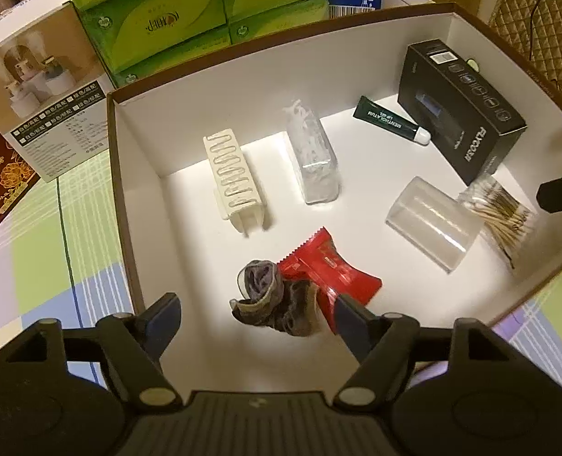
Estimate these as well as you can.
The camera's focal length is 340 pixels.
Input: distance the point at [142, 25] and the point at [46, 213]
[m]
Output: 0.229 meters
Input: So is the point at [373, 109] further from the camera than 0.18 meters, would you say?
Output: yep
Input: So is the point at [142, 25] further from the camera than 0.17 meters, would you say?
Output: yep
Input: Tell me whether the point at [539, 301] is closer to the camera than the point at [46, 213].
Output: yep
